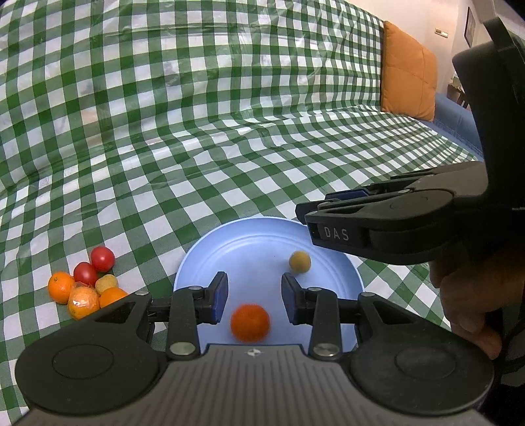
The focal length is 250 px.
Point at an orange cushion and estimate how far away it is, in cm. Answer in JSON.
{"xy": [409, 79], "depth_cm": 82.1}
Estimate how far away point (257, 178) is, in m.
0.410
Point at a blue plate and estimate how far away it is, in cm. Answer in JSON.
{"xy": [252, 249], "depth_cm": 30.0}
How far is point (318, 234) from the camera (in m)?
0.131
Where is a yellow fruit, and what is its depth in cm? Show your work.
Pixel: (299, 262)
Endpoints: (299, 250), (299, 273)
Size in the image = 273 - 250 = 23 px
Physical size ≈ 2.6 cm
Depth = focal length × physical size / size in the image = 250 × 2.6 / 23 = 28.3 cm
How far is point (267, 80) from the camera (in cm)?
56.7
